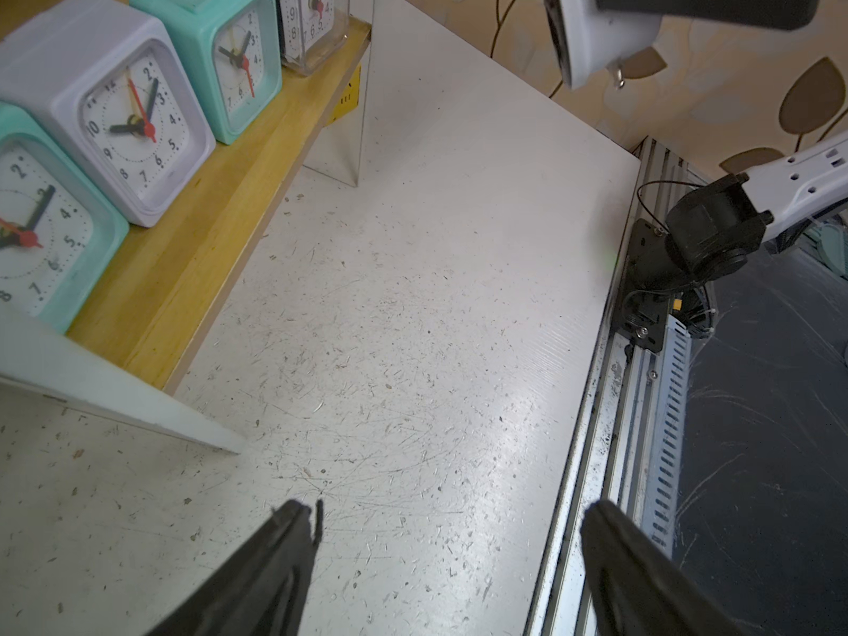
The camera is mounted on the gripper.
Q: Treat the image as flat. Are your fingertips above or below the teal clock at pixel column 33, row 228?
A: The fingertips appear below the teal clock at pixel column 33, row 228 in the image.
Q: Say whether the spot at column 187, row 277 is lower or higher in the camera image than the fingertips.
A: In the camera image, the spot at column 187, row 277 appears higher than the fingertips.
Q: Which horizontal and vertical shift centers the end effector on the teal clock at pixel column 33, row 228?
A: Adjust 15.0 centimetres to the left and 5.7 centimetres up.
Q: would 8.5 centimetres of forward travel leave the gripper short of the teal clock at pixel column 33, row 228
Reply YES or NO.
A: NO
